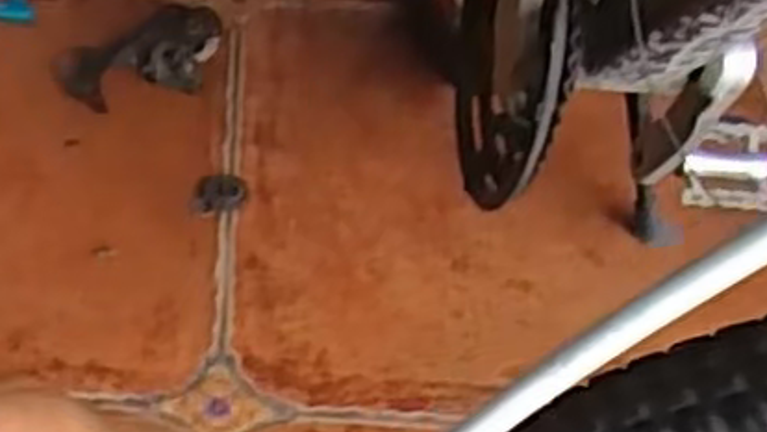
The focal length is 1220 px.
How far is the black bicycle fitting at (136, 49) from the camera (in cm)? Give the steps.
Opposite edges: (59, 73), (223, 35)
Physical size ≈ 14.8 cm
Apparent size = √((223 - 59)² + (73 - 35)²) = 168 px
Distance = focal length · physical size / apparent size = 1220 · 14.8 / 168 = 107.5 cm
